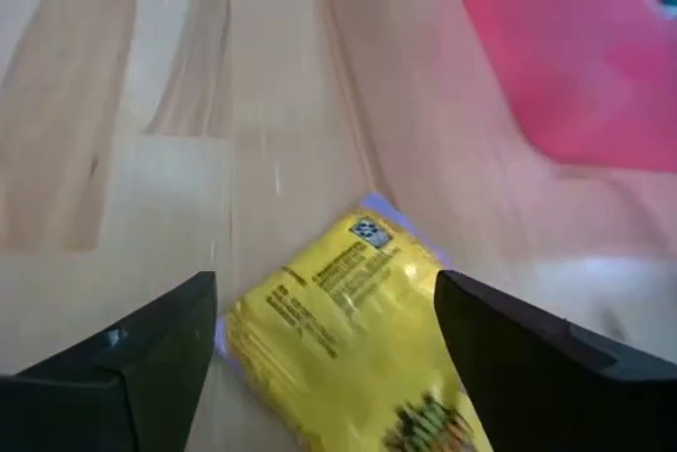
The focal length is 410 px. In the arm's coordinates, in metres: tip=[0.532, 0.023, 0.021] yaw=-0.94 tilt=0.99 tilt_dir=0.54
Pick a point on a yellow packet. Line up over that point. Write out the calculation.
Yellow packet: at (339, 313)
Spot straight below the gripper: (328, 315)
Gap right in the picture ≈ 0.003 m
Gap up in the picture ≈ 0.000 m
Picture right, in the arm's axes = (cos(yaw), sin(yaw)) = (cos(-0.94), sin(-0.94)) = (0.590, -0.808)
Picture up, in the arm's axes = (-sin(yaw), cos(yaw)) = (0.808, 0.590)
Move = gap right · picture right + gap up · picture up = 0.003 · (0.590, -0.808) + 0.000 · (0.808, 0.590) = (0.002, -0.002) m
Goal = tip + move = (0.532, 0.023) + (0.002, -0.002) = (0.534, 0.021) m
Length of the move = √(0.002² + (-0.002)²) = 0.003 m
Lined up before moving (within 0.02 m)? 0.003 < 0.02, so yes
